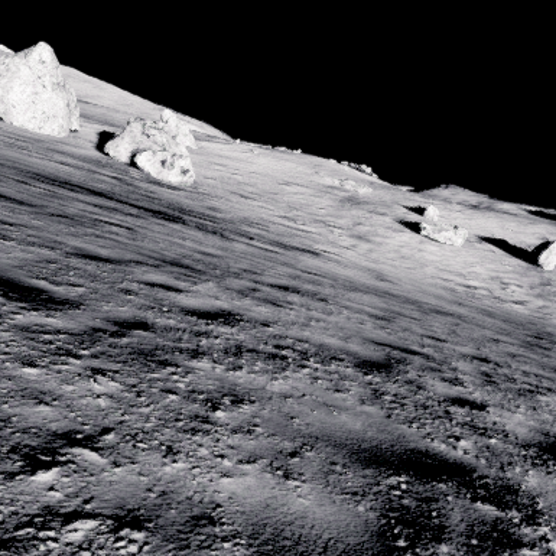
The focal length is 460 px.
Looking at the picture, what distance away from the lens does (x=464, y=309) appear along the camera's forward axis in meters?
18.7

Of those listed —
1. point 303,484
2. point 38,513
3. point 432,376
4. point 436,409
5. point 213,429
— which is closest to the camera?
point 38,513

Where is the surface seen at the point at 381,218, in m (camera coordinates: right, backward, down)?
(8.19, -37.94, -4.45)

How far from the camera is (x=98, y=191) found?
15831 mm

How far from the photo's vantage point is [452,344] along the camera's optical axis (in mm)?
9435

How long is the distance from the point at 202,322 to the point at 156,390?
2.10m

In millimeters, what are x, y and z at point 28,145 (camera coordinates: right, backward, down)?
(-11548, -22017, -5990)

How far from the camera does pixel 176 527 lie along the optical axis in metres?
1.86

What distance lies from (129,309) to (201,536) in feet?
10.5

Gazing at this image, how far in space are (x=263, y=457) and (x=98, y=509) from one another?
3.64 ft

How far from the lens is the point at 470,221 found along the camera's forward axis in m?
47.0

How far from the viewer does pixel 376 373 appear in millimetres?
5468

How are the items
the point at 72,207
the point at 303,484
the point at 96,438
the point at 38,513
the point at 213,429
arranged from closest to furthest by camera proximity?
1. the point at 38,513
2. the point at 96,438
3. the point at 303,484
4. the point at 213,429
5. the point at 72,207

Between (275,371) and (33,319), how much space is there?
6.96 feet

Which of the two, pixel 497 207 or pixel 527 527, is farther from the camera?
pixel 497 207

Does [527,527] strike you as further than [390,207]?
No

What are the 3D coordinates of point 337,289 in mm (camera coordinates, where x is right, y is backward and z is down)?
(1522, -12091, 357)

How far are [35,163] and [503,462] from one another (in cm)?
1798

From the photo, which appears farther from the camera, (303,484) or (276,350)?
(276,350)

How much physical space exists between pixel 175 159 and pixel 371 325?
19.7m

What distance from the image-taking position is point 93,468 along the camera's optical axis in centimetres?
206

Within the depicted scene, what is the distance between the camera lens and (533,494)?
11.3ft

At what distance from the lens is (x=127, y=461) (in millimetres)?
2202
